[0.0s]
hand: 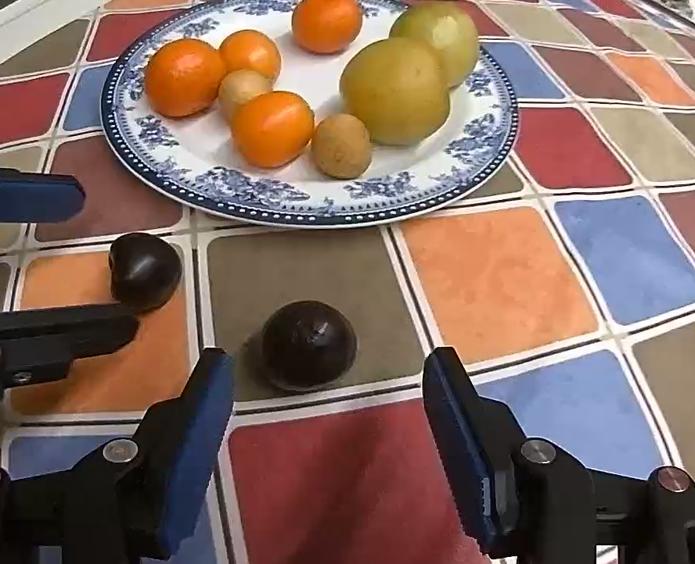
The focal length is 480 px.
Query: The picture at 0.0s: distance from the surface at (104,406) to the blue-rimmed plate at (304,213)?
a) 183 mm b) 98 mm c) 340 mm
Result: b
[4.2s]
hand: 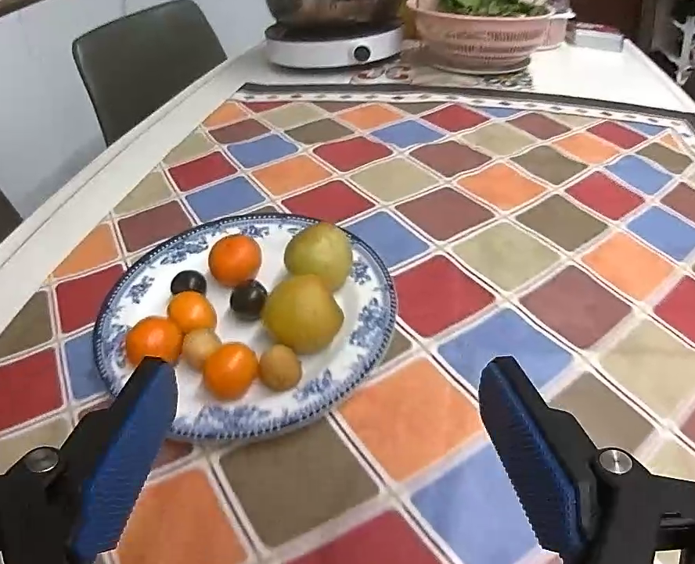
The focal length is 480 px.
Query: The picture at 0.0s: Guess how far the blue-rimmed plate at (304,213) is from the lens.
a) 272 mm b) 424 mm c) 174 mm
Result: c
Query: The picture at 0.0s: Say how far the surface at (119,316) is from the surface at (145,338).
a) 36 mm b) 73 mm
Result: a
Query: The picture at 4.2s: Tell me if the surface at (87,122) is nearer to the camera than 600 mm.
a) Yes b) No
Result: b
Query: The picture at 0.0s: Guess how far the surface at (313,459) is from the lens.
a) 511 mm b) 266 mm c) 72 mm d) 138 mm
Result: d
